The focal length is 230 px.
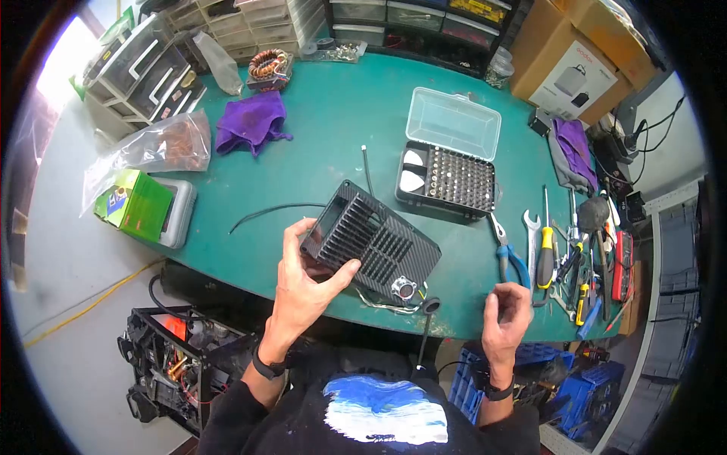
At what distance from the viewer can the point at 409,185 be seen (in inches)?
12.83

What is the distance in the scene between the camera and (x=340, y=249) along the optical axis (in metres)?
0.26

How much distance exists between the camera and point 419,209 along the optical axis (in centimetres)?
35.2

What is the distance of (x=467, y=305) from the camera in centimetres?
33.0

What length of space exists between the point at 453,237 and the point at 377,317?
171 millimetres

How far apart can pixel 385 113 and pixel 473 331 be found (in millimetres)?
411

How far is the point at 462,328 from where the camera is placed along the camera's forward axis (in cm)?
32.5

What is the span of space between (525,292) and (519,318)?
0.04 metres

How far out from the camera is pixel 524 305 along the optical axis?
9.75 inches

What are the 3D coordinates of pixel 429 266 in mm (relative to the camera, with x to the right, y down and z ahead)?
(95, 46, 306)

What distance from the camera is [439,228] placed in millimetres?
348

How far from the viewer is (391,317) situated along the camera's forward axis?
0.33 metres

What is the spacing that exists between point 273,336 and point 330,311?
3.73 inches

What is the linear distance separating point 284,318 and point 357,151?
11.03 inches

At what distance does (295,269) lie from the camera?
0.26 m

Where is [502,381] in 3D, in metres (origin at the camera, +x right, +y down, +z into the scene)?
(0.232, 0.242, 0.269)

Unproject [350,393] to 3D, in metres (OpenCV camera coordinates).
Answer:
(-0.013, 0.218, 0.263)
